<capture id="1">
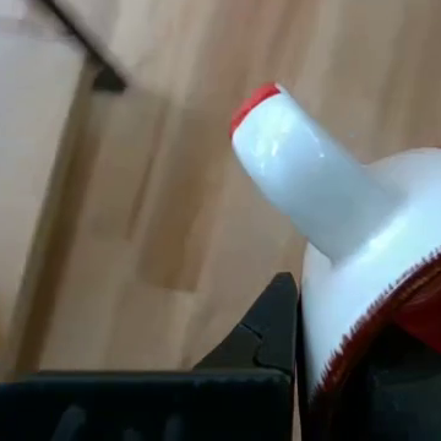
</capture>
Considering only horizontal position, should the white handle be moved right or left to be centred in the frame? Left
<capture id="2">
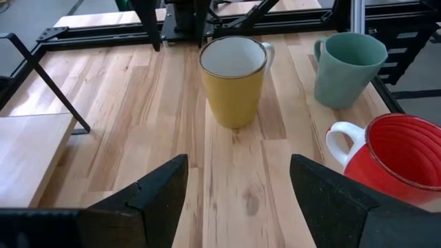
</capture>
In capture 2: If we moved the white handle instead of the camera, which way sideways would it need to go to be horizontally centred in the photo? Left
